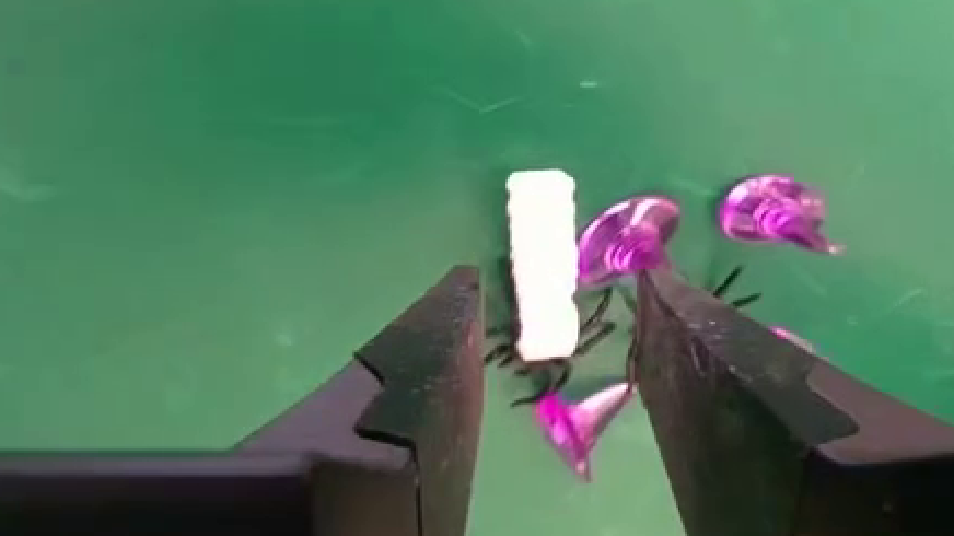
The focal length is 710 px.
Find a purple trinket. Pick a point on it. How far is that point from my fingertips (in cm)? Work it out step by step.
Where the fingertips would meet: at (578, 308), depth ≈ 10.9 cm
Purple trinket: at (773, 208), depth ≈ 15.1 cm
Forward = object depth − fingertip depth = 15.1 − 10.9 = 4.2 cm
Right of the fingertips ≈ 4.6 cm
Down from the fingertips ≈ -1.4 cm
Total distance = √(forward² + right² + down²) = √(4.2² + 4.6² + (-1.4)²) = 6.4 cm
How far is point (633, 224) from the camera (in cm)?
14.7
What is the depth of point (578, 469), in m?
0.164
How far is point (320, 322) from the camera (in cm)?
14.1
